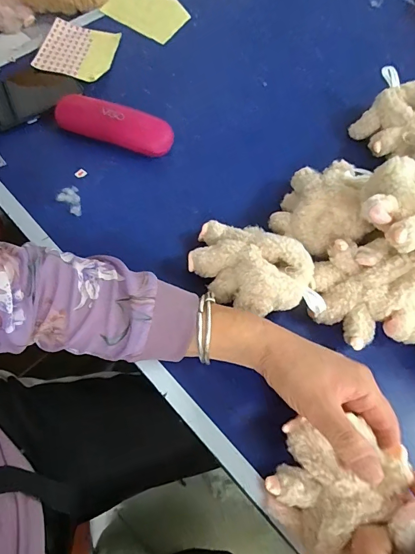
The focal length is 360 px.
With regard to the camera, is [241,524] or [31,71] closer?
[31,71]

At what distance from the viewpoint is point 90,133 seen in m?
0.447

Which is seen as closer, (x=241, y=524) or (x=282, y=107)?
(x=282, y=107)

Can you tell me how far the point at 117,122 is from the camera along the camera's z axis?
1.441ft

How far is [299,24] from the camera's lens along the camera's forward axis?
24.92 inches

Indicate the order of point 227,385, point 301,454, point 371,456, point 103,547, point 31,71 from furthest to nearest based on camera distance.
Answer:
point 103,547
point 31,71
point 227,385
point 301,454
point 371,456

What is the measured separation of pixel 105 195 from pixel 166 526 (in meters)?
0.689

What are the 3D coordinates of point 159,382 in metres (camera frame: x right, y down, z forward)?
(-0.050, 0.104, 0.352)

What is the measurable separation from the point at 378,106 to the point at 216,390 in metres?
0.417

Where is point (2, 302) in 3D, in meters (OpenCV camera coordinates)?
(-0.165, 0.021, 0.271)

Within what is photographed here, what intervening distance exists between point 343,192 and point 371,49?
36.4cm

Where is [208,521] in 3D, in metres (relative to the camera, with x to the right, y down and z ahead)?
(-0.005, 0.502, 0.753)

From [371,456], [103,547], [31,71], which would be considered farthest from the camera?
[103,547]

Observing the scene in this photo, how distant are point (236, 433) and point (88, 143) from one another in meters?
0.374

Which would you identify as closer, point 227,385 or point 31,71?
point 227,385

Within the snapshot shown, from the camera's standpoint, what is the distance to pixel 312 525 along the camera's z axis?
0.956 feet

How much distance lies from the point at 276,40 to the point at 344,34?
4.65 inches

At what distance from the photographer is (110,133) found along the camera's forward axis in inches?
17.47

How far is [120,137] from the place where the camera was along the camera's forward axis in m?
0.447

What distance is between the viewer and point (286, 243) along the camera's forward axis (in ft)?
1.188

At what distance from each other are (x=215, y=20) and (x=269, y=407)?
1.901ft

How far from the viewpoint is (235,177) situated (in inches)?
18.19

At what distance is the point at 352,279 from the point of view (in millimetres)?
388
